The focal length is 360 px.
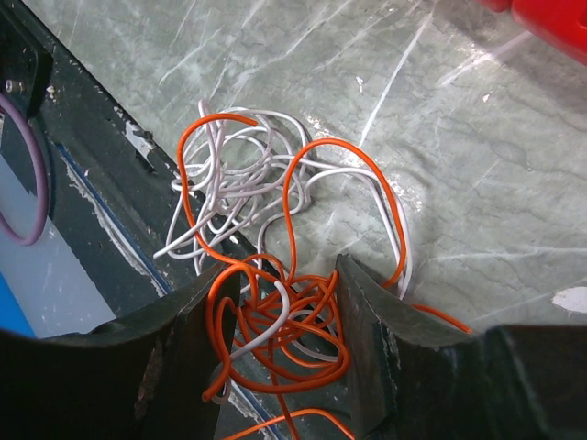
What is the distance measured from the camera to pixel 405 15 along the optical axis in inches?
5.04

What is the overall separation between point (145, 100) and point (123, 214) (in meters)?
0.07

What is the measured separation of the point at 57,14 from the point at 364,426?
325 millimetres

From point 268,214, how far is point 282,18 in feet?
0.28

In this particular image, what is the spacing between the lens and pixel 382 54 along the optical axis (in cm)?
13.4

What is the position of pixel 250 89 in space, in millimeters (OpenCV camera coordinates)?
(-24, -61, 169)

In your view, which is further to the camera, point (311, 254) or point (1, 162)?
point (1, 162)

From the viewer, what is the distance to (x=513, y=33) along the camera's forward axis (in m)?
0.11

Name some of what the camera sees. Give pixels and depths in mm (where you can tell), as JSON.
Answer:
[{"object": "orange cable", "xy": [323, 142]}, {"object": "tabletop", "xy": [440, 165], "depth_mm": 127}]

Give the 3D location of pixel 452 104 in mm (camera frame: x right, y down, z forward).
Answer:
(52, -39, 123)

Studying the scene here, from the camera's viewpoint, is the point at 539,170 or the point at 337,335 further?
the point at 337,335

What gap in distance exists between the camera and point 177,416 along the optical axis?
0.253ft

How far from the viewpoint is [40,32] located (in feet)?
0.88

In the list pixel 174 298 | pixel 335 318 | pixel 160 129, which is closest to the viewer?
pixel 174 298

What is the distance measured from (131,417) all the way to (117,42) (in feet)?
0.76

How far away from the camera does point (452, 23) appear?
12.0cm

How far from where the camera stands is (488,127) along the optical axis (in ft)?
0.39

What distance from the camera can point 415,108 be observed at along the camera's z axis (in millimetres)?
129
